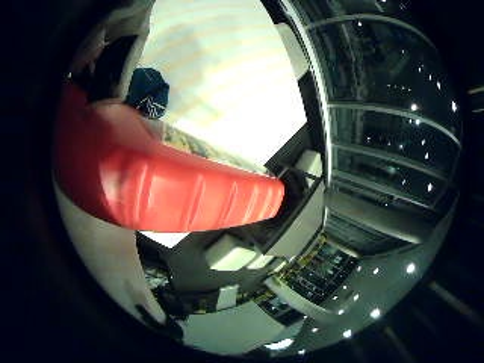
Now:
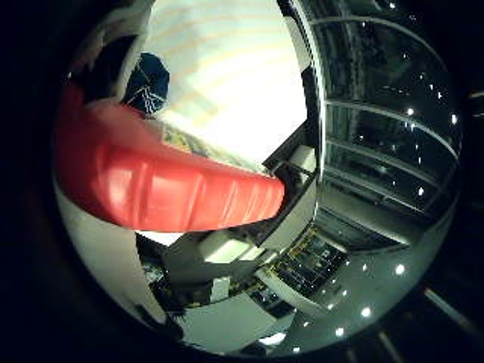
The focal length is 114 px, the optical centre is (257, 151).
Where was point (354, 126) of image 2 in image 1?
[359, 127]
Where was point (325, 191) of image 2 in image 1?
[335, 196]
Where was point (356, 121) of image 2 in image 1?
[361, 122]
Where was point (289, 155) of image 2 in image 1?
[295, 160]
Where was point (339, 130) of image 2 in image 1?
[344, 133]
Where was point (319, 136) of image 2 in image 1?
[324, 140]
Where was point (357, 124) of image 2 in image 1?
[362, 125]
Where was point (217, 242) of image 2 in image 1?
[223, 250]
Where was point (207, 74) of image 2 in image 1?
[206, 83]
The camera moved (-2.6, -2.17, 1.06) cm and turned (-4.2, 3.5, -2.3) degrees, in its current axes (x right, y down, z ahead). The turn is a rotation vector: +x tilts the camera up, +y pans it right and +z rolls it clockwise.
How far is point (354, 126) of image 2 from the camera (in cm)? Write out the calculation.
Same point in image 1: (359, 127)
Lens distortion: too large to triangulate
Depth ≈ 251.3 cm
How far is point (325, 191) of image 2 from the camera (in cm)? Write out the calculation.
Same point in image 1: (335, 196)
Lens distortion: too large to triangulate
Depth ≈ 273.2 cm
